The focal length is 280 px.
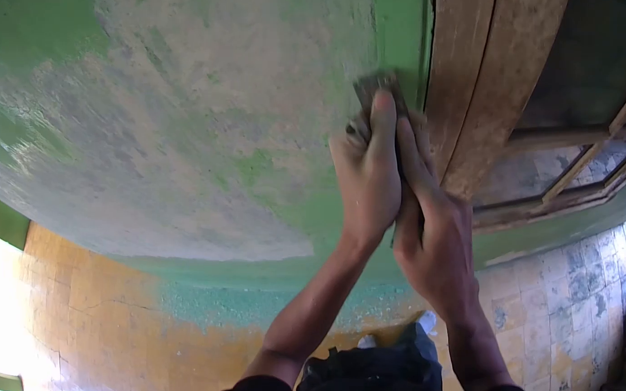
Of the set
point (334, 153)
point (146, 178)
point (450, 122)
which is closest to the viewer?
point (334, 153)

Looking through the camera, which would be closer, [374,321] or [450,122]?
[450,122]

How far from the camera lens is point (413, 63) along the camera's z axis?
0.639 feet

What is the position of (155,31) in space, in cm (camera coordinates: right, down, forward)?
(-12.0, -12.1, 15.7)

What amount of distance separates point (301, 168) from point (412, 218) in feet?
0.54

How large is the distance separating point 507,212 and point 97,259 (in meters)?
2.58

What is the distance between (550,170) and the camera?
144.9 cm

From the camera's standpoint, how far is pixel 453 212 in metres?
0.20

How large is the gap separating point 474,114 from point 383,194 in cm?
14.8

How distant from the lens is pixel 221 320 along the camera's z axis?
145.4 centimetres

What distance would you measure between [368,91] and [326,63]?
0.04 meters

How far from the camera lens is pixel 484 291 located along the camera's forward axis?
1.27 m

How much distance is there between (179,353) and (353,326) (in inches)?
41.36

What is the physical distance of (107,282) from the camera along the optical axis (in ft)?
5.41

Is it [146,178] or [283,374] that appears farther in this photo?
[146,178]

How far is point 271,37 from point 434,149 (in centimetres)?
22.4

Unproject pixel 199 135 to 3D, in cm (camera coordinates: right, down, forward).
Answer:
(-12.3, -6.3, 27.8)

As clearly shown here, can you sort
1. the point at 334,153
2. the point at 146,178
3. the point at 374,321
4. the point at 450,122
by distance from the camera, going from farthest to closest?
1. the point at 374,321
2. the point at 146,178
3. the point at 450,122
4. the point at 334,153

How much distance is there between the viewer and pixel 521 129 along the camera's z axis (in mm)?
324

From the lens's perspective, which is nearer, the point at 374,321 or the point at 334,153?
the point at 334,153

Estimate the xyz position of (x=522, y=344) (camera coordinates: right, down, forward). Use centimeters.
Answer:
(121.4, 91.6, 111.5)

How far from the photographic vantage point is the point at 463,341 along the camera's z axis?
25.1 cm

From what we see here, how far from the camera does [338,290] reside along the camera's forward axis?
0.917ft
